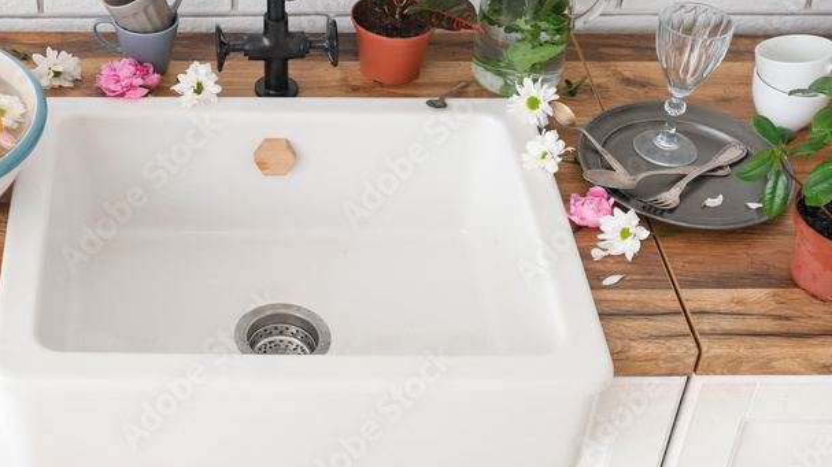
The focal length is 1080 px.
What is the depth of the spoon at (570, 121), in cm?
134.1
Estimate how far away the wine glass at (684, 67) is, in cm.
131.2
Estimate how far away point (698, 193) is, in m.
1.313
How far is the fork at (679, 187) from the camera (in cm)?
127.1
